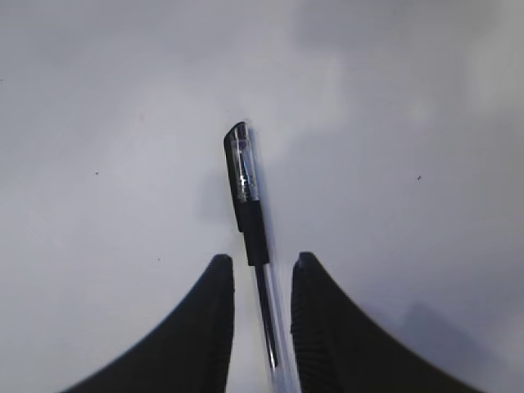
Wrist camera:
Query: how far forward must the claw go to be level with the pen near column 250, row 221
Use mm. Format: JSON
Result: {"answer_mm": 65}
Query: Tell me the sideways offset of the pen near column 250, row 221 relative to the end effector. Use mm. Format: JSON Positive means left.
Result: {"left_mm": 3}
